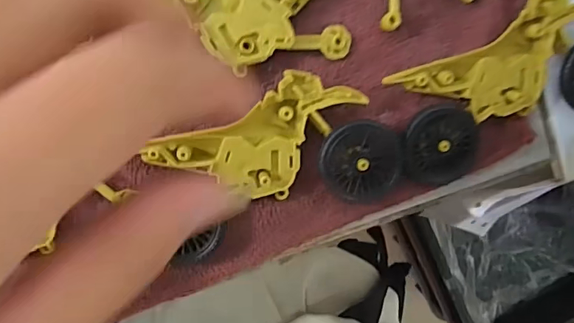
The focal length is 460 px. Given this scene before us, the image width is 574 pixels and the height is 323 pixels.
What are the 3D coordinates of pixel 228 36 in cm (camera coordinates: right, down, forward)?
(-2.5, -5.4, 19.8)

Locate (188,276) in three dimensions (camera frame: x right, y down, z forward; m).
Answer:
(-0.046, 0.053, 0.214)

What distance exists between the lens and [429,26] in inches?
8.50

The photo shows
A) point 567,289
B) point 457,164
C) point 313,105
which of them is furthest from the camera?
point 567,289

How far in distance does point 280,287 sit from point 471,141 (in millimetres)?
177

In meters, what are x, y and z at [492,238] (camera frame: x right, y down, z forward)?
(0.392, 0.147, 0.879)

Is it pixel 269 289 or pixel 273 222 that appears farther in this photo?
pixel 269 289

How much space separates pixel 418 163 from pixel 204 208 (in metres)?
0.140

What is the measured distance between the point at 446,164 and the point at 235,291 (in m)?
0.172

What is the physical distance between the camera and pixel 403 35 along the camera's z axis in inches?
8.45

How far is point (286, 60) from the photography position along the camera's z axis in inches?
8.24

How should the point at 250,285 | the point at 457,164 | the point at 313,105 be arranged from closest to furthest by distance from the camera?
the point at 313,105, the point at 457,164, the point at 250,285

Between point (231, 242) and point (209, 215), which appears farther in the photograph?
point (231, 242)

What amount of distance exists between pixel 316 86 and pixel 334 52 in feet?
0.070

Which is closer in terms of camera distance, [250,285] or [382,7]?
[382,7]

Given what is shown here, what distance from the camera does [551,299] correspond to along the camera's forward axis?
0.878 m

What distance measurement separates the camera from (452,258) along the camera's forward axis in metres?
0.849

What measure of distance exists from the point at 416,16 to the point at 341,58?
4.1cm

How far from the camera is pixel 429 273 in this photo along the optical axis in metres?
0.882

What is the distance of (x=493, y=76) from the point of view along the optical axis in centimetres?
21.4

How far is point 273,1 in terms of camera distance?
7.76 inches

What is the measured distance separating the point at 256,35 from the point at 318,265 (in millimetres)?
206

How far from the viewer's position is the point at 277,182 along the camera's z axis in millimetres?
208
